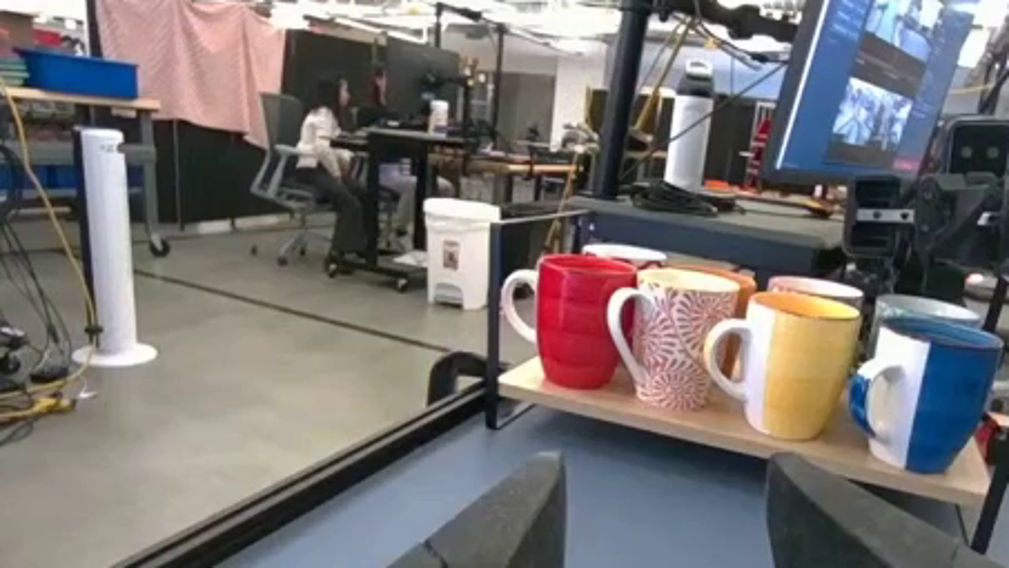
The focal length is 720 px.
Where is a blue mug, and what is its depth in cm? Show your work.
Position in the image: (921, 386)
Endpoints: (896, 463), (941, 321)
Span in pixels = sqrt((941 - 896)^2 + (463 - 321)^2) = 149 px
Physical span ≈ 10.9 cm
Distance from the camera = focal length * physical span / span in pixels = 720 * 10.9 / 149 = 52.7 cm
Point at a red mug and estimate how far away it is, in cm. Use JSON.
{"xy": [575, 281], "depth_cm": 59.0}
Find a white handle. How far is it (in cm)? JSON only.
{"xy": [524, 279], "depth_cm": 63.6}
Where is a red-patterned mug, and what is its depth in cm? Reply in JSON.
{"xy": [689, 297], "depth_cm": 56.5}
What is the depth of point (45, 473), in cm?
221.5
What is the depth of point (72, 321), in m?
3.467
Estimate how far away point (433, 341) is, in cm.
390.3
